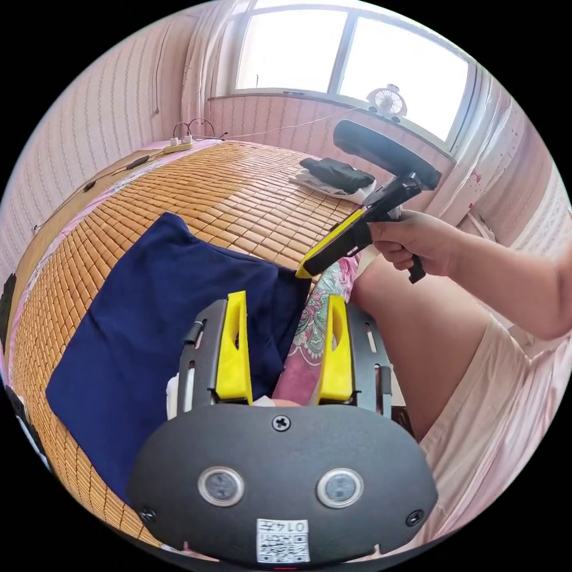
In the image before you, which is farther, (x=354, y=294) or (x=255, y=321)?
(x=354, y=294)

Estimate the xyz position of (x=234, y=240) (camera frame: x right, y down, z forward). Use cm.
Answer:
(-9.8, -9.1, 28.1)

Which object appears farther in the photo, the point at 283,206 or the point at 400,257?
the point at 283,206

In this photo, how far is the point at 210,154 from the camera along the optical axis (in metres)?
0.60

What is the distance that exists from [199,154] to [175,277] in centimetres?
82.5

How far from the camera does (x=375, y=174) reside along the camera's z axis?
1.04 metres

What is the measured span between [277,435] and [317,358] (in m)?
0.19

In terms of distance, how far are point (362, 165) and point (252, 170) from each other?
107.2 centimetres

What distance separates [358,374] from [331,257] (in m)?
0.13

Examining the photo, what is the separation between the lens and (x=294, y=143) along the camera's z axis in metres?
1.12

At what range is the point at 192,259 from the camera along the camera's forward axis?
0.24m

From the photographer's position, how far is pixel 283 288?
0.24 metres

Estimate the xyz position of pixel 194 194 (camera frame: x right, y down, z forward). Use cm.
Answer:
(-25.5, -26.0, 36.5)

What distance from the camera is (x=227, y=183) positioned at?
0.41 m

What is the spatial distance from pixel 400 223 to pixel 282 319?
0.17 meters

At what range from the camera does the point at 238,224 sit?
0.31m

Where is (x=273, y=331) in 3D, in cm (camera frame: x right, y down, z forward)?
(-1.9, 4.9, 20.4)

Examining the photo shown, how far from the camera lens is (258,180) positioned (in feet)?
1.42

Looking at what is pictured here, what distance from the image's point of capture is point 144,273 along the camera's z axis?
21.4 cm

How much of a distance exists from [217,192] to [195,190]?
0.249ft

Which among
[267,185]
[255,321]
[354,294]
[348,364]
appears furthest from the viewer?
[267,185]

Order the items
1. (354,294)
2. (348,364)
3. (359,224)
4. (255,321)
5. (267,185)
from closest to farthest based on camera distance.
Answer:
(348,364) → (359,224) → (255,321) → (354,294) → (267,185)

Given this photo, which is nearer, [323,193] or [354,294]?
[354,294]
